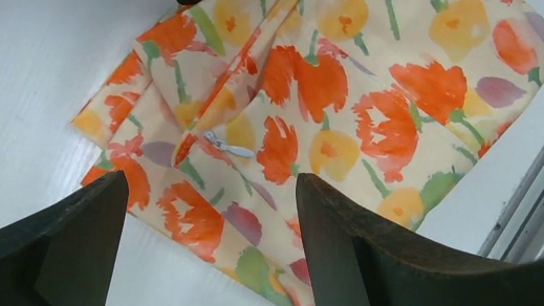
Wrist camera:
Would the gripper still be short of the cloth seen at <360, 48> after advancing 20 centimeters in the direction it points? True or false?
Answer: false
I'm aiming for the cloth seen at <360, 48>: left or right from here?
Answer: right
